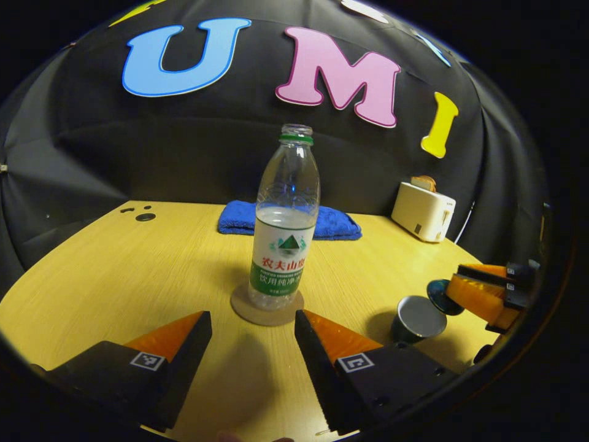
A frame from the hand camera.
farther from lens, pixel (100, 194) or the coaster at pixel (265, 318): Pixel (100, 194)
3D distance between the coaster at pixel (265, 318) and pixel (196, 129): 17.3 inches
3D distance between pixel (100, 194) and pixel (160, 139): 10.8 inches
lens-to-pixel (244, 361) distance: 5.7 inches
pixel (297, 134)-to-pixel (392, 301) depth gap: 4.5 inches
